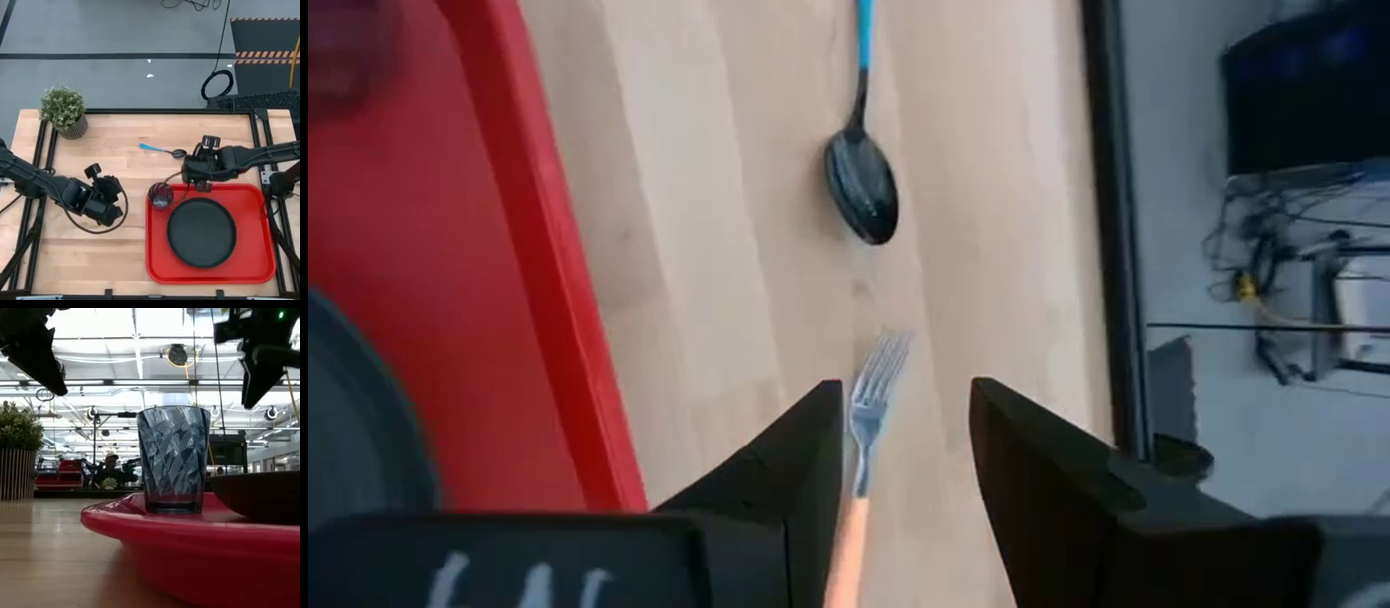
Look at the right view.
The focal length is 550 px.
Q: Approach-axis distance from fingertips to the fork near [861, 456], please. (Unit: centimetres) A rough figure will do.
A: 15 cm
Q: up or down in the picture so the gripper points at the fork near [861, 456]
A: down
